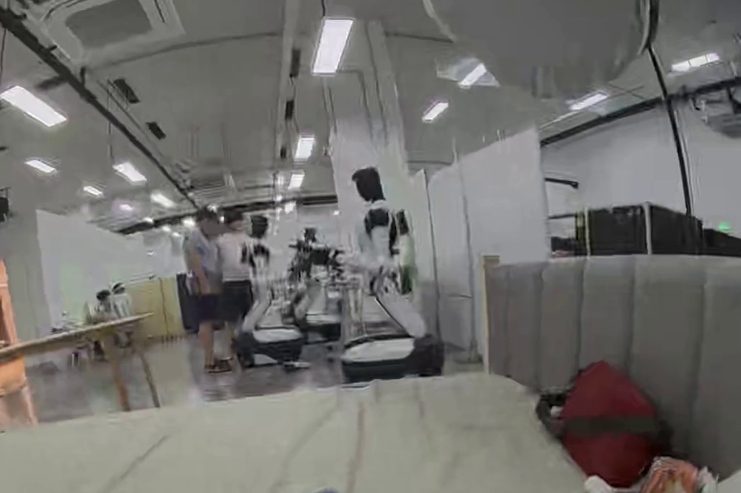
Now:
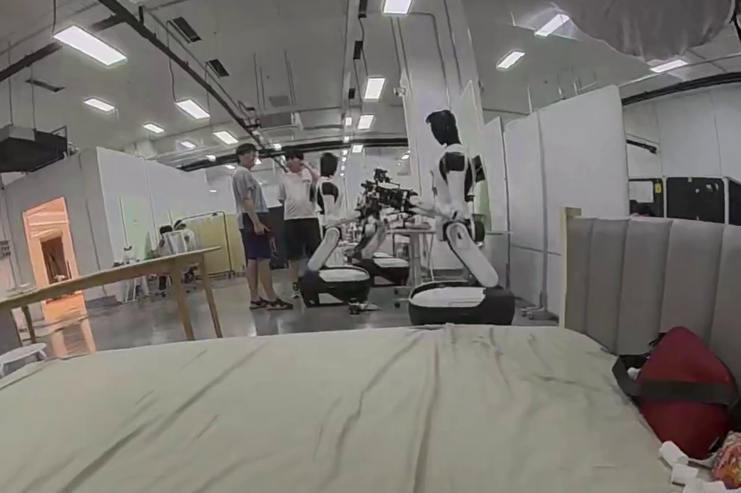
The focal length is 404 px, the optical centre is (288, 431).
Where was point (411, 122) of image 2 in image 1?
[339, 179]
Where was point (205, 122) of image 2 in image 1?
[141, 185]
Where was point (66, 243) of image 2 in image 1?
[6, 308]
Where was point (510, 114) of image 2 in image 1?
[435, 164]
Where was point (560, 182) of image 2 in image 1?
[483, 227]
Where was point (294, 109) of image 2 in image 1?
[228, 170]
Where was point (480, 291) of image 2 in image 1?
[409, 341]
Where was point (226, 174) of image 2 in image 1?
[162, 236]
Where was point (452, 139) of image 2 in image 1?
[376, 195]
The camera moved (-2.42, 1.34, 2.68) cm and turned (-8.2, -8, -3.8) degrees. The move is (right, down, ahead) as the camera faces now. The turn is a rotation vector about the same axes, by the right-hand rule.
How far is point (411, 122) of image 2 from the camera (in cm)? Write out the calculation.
Match in image 1: (339, 179)
Lens distortion: too large to triangulate
Depth by eye ~ 453.7 cm
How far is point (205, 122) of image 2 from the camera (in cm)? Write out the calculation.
Match in image 1: (141, 185)
Lens distortion: too large to triangulate
Depth by eye ~ 648.4 cm
